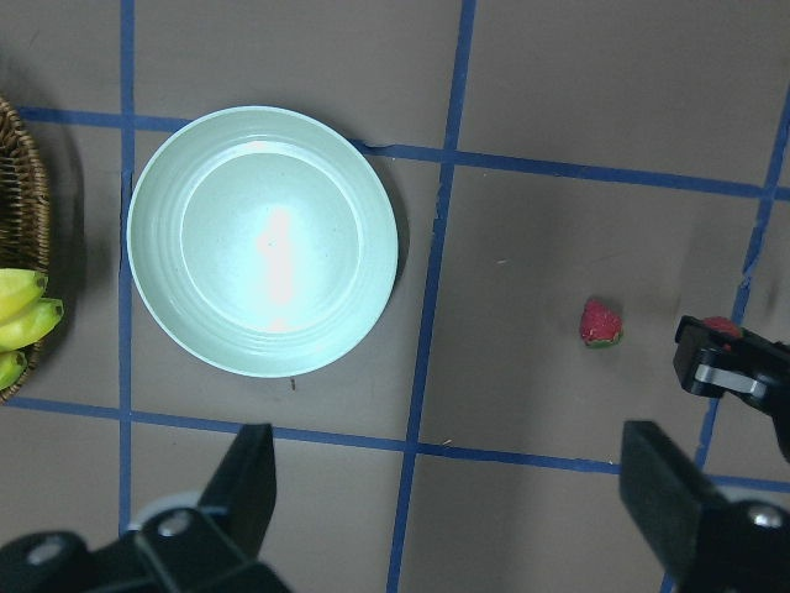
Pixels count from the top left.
To centre the plate at x=262, y=235 in the next shot, should the wrist yaw left or right?
left
When grasped by the same hand, would the red strawberry at x=601, y=324 stick out less far from the fingers than the plate at x=262, y=235?
yes
After spinning the image a half circle, would the plate at x=262, y=235 lie right or left of centre?
right
